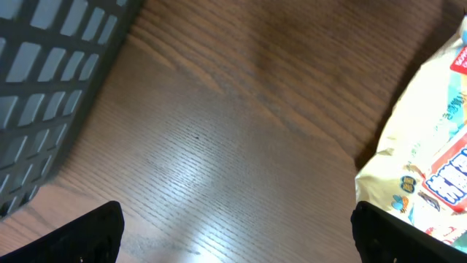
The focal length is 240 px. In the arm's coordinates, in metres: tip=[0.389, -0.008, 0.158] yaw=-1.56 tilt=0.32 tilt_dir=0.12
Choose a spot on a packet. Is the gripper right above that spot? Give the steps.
Packet: at (411, 181)
Where the gripper would land: (239, 141)
Offset right in the image ≈ 0.161 m
Offset up in the image ≈ -0.027 m
Image right, in the arm's axes = (cos(yaw), sin(yaw)) = (cos(-1.56), sin(-1.56)) = (0.011, -1.000)
Image up, in the arm's axes = (-sin(yaw), cos(yaw)) = (1.000, 0.011)
Move = offset right × image right + offset up × image up = 0.161 × (0.011, -1.000) + (-0.027) × (1.000, 0.011) = (-0.025, -0.161) m
Goal = tip + move = (0.389, -0.008) + (-0.025, -0.161) = (0.364, -0.169) m
Distance to move = √((-0.025)² + (-0.161)²) = 0.163 m
Lined up (within 0.02 m)? 0.163 ≥ 0.02, so no
